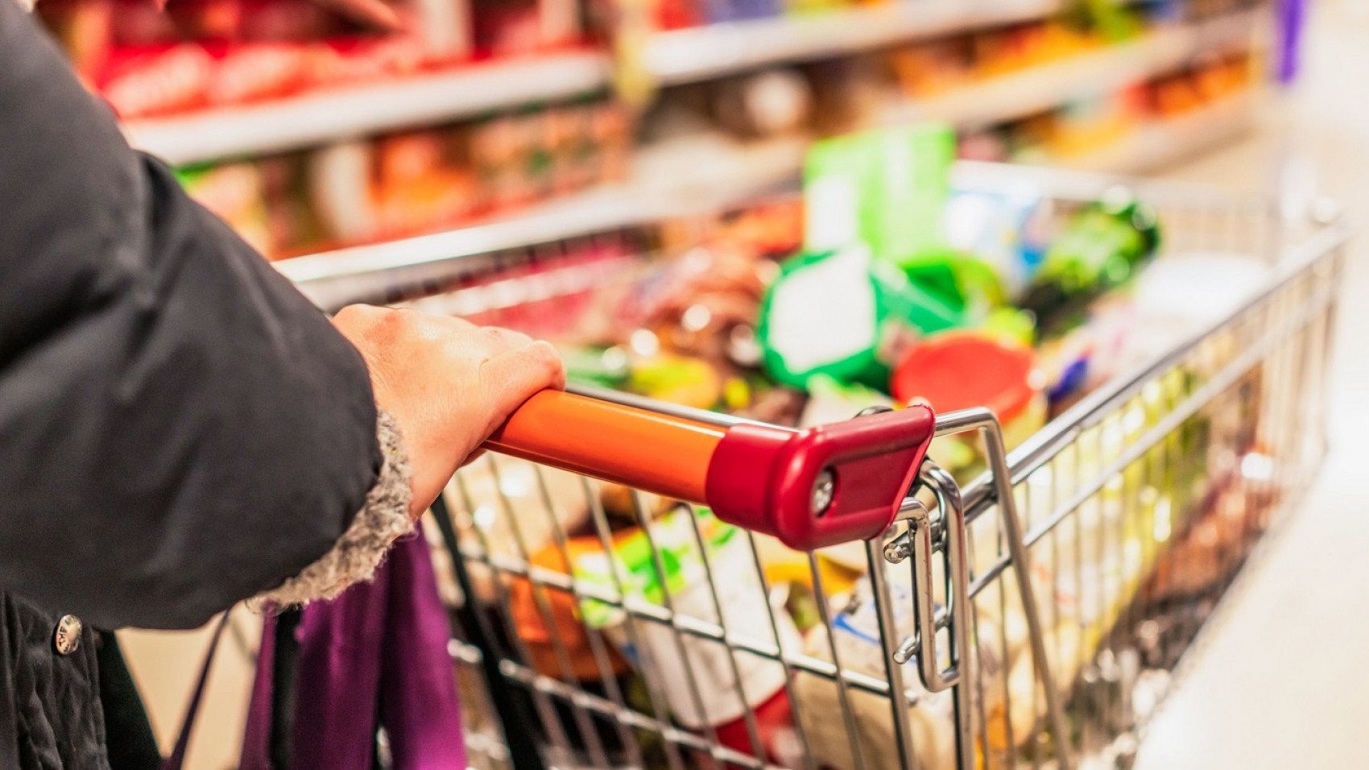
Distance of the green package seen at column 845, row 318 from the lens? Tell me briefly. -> About 135.9 cm.
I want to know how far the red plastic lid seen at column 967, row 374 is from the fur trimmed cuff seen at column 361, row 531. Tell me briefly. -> 62.8 cm or so.
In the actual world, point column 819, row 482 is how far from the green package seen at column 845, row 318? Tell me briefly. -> That's roughly 59.7 cm.
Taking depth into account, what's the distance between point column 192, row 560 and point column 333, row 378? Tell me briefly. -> Approximately 10.8 cm.
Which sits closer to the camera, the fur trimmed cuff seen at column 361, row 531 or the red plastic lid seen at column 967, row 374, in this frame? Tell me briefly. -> The fur trimmed cuff is nearer the lens.
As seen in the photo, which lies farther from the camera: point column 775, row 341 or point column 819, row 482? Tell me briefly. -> point column 775, row 341
